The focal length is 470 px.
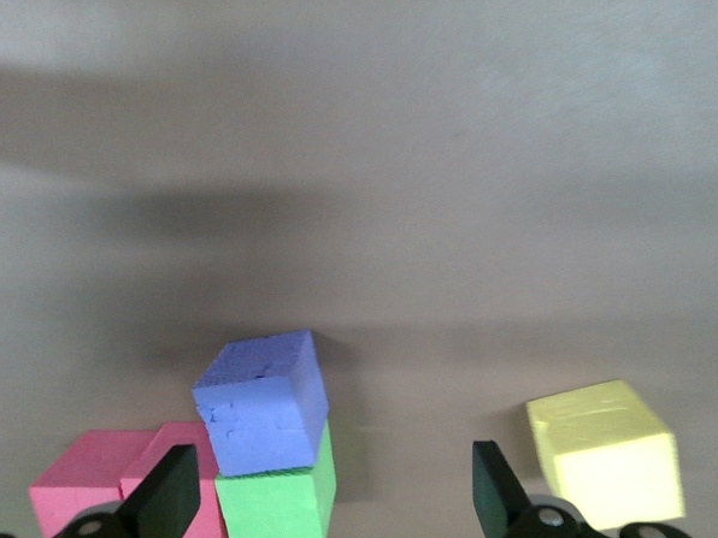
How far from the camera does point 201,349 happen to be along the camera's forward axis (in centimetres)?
32.2

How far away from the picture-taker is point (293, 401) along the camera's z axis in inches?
10.11

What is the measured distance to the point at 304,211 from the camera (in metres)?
0.289

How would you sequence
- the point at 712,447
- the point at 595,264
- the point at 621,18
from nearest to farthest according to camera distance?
the point at 621,18, the point at 595,264, the point at 712,447

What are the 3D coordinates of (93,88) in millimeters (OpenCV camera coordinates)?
(-158, -108, 280)

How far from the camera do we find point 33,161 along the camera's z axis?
0.971 ft

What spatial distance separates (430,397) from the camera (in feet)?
1.043

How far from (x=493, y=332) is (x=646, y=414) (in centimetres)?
9.8

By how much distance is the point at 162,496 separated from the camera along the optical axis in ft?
0.398

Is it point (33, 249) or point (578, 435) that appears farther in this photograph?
point (33, 249)

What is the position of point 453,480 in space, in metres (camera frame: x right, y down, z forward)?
(0.069, 0.155, 0.335)

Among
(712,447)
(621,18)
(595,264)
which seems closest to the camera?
(621,18)

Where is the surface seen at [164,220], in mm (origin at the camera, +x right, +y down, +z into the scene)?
(-124, -31, 299)

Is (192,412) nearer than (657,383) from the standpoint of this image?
No

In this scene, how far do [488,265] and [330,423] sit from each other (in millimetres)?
156

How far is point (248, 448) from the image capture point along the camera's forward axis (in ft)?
0.881

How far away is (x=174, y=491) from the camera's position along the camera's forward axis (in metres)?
0.129

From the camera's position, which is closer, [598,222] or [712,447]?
[598,222]

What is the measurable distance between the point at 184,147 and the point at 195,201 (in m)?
0.033

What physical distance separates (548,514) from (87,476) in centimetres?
30.4

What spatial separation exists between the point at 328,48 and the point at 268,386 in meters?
0.192

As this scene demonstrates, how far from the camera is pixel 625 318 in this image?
11.49 inches

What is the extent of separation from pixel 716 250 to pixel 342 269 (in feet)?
0.748
